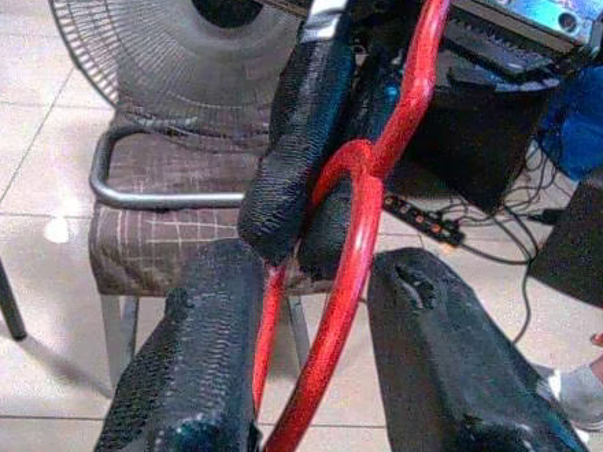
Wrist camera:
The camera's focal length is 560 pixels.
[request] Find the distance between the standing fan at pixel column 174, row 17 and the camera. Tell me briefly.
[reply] 68.2 centimetres from the camera.
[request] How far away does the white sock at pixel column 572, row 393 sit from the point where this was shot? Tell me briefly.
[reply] The camera is 112.5 centimetres from the white sock at pixel column 572, row 393.
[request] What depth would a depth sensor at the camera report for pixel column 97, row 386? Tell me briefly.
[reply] Maybe 99.8 centimetres.
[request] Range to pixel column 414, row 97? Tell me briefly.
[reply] 9.1 centimetres from the camera.
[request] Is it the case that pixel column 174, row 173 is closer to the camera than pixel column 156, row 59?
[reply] no
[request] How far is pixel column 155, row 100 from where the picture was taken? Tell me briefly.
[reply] Pixel column 155, row 100 sits about 77.4 centimetres away.
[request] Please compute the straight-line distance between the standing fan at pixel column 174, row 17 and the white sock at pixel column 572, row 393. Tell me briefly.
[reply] approx 101.3 centimetres
